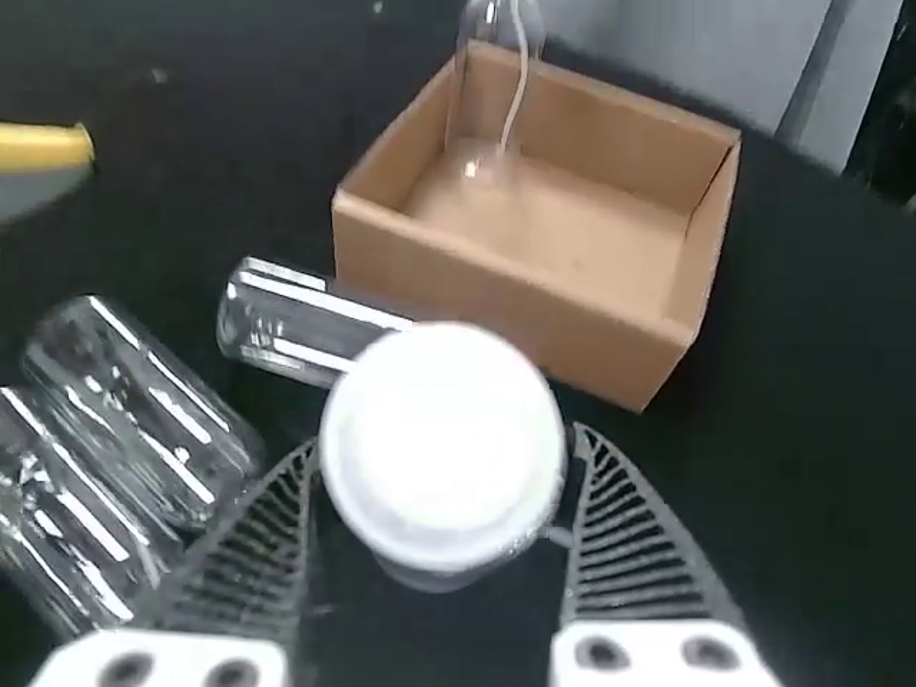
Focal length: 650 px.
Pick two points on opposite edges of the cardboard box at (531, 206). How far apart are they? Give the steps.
Physical size ≈ 16.1 cm
Endpoints: (378, 141), (710, 282)
Size in pixels = √((710 - 378)² + (282 - 141)²) = 361 px
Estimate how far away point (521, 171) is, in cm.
37.1
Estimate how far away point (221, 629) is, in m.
0.082
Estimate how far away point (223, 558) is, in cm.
9.1
